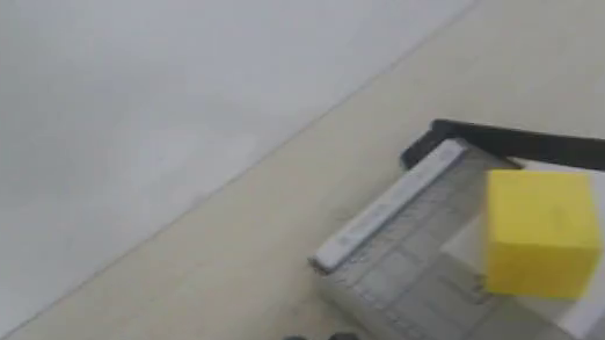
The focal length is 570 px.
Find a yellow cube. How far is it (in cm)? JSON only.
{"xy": [544, 250], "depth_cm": 34.5}
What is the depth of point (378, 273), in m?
0.409
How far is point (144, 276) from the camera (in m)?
0.475
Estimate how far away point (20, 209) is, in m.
0.393
